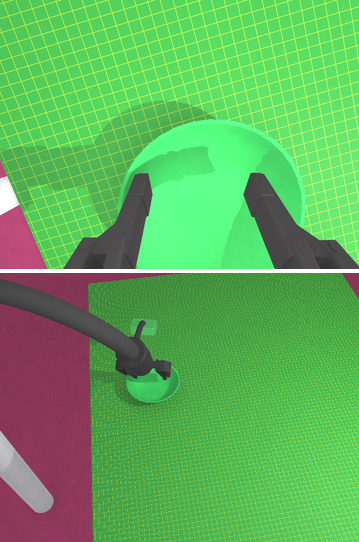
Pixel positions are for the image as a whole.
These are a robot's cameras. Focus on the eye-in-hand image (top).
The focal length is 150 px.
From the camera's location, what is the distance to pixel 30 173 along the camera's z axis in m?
0.145

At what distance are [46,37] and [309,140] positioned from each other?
25.7cm

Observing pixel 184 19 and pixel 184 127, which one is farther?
pixel 184 19

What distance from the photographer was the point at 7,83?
0.136m

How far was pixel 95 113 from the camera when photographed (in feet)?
0.461

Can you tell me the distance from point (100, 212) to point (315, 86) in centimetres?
23.7

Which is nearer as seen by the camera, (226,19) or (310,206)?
(226,19)

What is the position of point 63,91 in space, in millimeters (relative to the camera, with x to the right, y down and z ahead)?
(-105, -39, 138)

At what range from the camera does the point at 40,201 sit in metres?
0.148

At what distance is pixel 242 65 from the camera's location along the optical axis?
138mm

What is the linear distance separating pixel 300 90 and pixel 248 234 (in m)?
0.142

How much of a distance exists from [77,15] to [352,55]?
247mm

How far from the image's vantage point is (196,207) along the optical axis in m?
0.148

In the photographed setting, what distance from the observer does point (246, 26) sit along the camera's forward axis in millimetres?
135

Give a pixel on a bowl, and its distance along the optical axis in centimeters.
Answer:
(210, 195), 14.7 centimeters

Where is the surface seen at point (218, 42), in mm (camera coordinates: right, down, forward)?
(34, -82, 136)

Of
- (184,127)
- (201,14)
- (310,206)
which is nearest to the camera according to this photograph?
(184,127)

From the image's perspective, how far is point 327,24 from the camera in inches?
5.36
